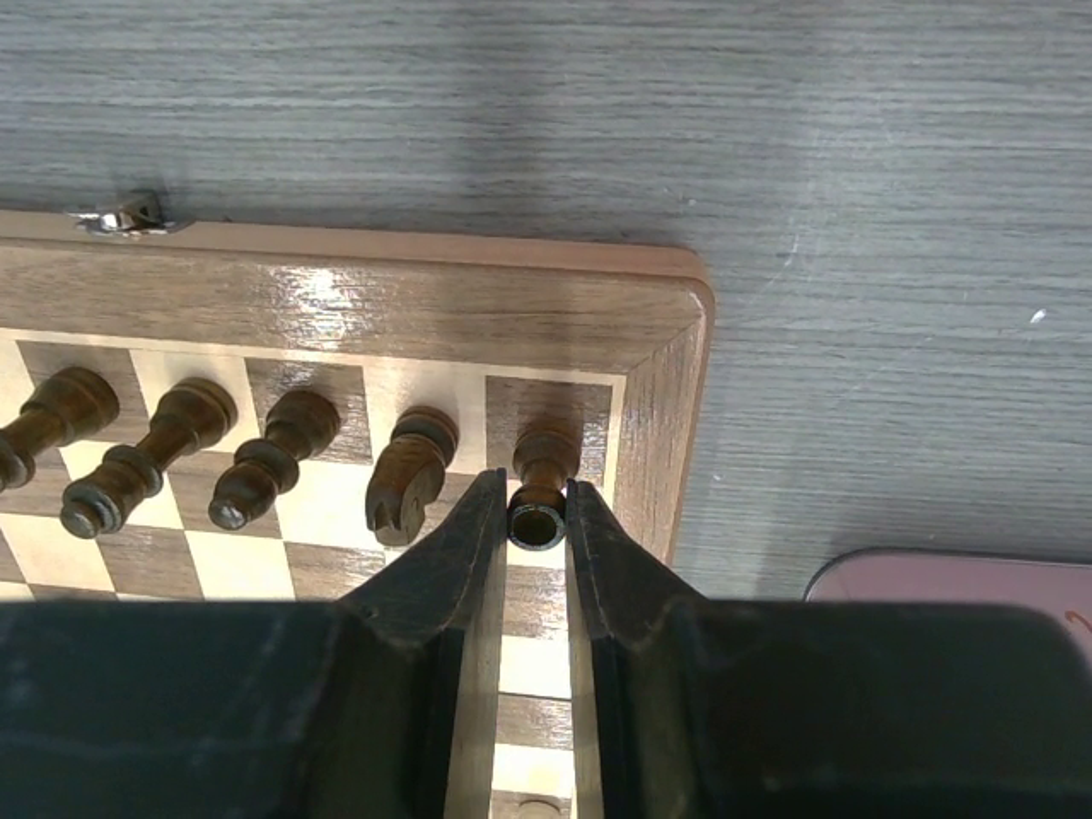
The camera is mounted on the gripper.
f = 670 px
With the gripper fingers opening to 0.03m, is the dark pawn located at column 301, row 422 narrow enough to fit between them? True or false?
Answer:
True.
The board square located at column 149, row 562 stays where it is. Does the dark pawn need to move up or down in the image to get there?
Answer:
down
